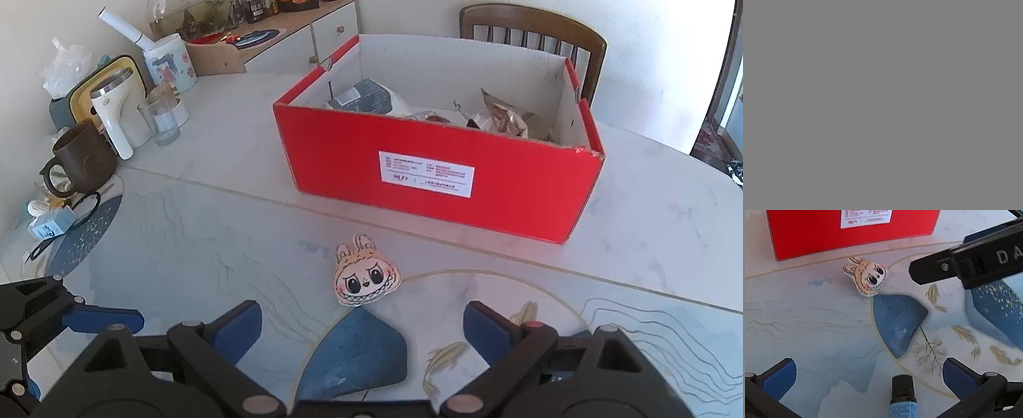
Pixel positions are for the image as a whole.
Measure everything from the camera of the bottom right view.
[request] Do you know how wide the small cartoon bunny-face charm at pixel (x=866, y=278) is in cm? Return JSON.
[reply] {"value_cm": 5.3}
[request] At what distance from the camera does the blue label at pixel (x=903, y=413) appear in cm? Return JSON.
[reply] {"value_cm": 17.6}
